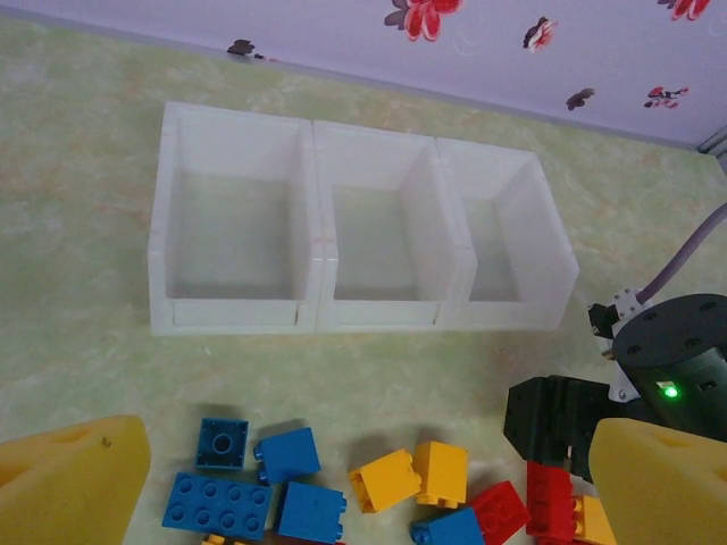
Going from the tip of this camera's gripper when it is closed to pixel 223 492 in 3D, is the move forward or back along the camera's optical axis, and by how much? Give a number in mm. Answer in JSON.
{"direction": "forward", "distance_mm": 200}

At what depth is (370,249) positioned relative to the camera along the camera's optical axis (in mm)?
444

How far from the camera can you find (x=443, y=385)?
40.3 centimetres

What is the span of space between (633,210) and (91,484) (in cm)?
69.1

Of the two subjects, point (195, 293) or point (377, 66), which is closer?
point (195, 293)

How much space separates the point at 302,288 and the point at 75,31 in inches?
14.99

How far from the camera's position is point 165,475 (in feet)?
1.007

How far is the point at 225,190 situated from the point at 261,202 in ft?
0.117

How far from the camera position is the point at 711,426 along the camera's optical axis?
199 mm

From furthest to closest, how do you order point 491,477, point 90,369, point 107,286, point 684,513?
point 491,477, point 107,286, point 90,369, point 684,513

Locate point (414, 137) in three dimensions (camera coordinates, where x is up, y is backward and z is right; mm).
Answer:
(128, -425, 48)

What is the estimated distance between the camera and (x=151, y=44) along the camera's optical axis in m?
0.486

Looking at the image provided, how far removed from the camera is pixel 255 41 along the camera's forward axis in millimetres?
531

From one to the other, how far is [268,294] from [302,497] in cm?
16.6

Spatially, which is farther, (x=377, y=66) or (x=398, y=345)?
(x=377, y=66)

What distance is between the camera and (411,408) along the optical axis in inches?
15.09

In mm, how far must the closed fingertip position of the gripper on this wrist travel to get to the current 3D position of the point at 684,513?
56

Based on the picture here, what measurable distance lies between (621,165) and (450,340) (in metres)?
0.436

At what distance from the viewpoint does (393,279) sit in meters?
0.436

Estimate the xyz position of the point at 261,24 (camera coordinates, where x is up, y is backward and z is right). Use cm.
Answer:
(28.8, -51.4, -11.8)

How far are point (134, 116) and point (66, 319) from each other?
0.705ft

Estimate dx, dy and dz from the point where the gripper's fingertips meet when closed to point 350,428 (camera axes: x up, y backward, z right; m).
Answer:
(-0.097, -0.265, -0.012)

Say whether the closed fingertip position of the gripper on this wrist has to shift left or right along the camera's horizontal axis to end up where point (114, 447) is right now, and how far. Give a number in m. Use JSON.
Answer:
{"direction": "left", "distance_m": 0.048}

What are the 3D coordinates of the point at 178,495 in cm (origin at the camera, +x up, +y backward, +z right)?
(-14.5, -28.7, -12.0)

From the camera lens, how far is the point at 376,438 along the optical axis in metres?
0.362

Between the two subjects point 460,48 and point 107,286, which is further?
point 460,48

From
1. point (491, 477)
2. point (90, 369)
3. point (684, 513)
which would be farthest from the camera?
point (491, 477)
